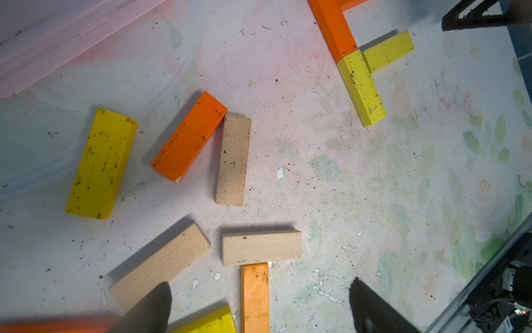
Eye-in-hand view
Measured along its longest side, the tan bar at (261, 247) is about 9cm.
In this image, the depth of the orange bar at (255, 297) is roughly 20cm.
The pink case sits 15cm from the camera.
